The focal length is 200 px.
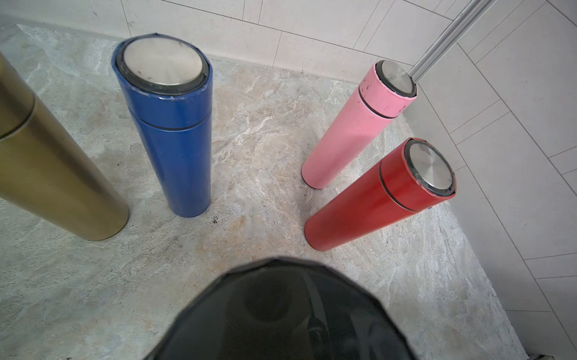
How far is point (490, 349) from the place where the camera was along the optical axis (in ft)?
1.25

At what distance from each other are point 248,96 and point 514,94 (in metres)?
0.59

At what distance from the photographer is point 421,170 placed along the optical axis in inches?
7.10

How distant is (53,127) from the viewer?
0.15 metres

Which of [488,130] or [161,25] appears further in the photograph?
[488,130]

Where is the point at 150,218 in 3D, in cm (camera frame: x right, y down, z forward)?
(-19.1, 4.1, 29.8)

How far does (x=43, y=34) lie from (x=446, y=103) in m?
0.93

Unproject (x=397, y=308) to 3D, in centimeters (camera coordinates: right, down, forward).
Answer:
(20.9, 19.9, 35.7)

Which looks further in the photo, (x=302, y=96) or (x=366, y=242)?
(x=302, y=96)

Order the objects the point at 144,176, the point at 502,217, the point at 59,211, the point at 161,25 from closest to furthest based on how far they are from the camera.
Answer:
1. the point at 59,211
2. the point at 144,176
3. the point at 161,25
4. the point at 502,217

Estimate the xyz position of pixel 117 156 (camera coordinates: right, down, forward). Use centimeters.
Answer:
(-25.8, -4.9, 32.0)

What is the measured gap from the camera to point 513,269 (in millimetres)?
457

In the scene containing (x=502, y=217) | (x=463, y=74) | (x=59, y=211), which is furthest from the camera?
(x=463, y=74)

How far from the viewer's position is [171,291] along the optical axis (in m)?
0.27

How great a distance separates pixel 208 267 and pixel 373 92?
0.31 m

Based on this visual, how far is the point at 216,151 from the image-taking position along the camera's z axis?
1.236 ft

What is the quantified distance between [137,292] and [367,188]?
12.07 inches

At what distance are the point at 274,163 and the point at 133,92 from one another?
0.29m

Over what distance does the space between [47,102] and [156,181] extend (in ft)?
0.70

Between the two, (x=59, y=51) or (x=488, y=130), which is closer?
(x=59, y=51)

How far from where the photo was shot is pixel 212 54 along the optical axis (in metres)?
0.50

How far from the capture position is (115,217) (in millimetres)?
256

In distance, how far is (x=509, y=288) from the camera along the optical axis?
463 mm
